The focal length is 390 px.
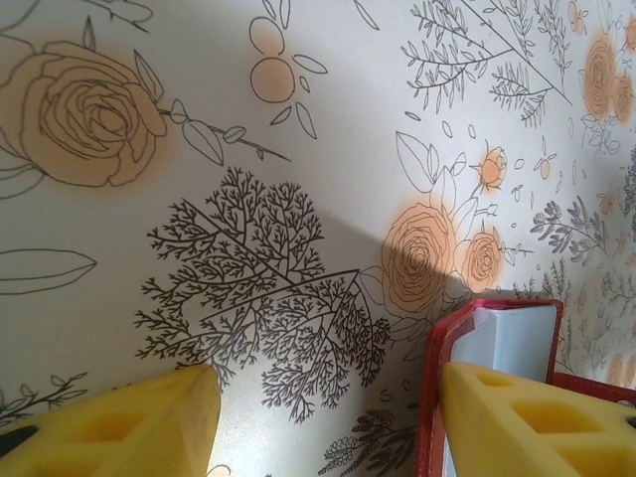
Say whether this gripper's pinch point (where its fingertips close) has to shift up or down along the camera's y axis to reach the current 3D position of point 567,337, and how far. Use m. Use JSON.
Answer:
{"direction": "down", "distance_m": 0.024}

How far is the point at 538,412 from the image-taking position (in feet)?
0.240

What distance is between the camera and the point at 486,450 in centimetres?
6.7

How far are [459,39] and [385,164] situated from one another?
59mm

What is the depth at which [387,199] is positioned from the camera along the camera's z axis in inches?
4.90

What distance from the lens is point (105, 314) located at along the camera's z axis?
0.261 feet

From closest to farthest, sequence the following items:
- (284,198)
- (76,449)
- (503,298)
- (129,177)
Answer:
(76,449) < (129,177) < (284,198) < (503,298)

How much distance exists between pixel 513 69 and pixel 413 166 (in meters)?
0.075

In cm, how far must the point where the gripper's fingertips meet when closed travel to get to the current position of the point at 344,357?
2.8

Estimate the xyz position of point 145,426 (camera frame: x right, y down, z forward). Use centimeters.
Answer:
(-2.9, 3.1, 6.2)

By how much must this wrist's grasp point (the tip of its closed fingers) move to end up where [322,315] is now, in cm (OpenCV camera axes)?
(-0.1, -1.2, 2.0)

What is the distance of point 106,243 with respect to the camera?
0.256ft

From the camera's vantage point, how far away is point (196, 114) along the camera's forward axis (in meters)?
0.086

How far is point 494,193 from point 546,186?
48 millimetres

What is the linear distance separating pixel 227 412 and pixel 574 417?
7.7 cm

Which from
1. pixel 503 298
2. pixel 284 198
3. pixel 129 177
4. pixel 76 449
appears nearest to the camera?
pixel 76 449

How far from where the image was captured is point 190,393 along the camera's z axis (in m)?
0.079

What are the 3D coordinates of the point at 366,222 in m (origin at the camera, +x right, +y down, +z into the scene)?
(0.014, -0.005, 0.120)

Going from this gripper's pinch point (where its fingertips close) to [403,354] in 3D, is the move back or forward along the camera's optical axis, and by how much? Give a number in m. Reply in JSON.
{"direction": "forward", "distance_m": 0.045}

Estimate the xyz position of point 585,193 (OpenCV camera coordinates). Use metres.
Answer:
(0.152, -0.026, 0.221)

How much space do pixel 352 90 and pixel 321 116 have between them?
0.014m

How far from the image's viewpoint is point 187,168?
0.086 m

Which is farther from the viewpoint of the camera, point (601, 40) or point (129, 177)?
point (601, 40)

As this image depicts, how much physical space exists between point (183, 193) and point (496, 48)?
137 mm

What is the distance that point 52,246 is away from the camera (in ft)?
0.238

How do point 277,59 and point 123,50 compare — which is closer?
point 123,50

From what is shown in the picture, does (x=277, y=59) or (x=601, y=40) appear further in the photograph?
(x=601, y=40)
